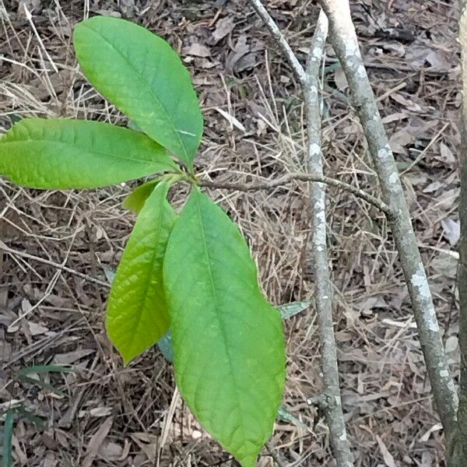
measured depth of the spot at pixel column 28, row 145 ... 24.2 inches
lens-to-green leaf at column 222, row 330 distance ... 22.2 inches
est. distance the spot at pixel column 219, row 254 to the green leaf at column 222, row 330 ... 1.9 inches
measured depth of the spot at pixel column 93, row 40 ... 25.3 inches
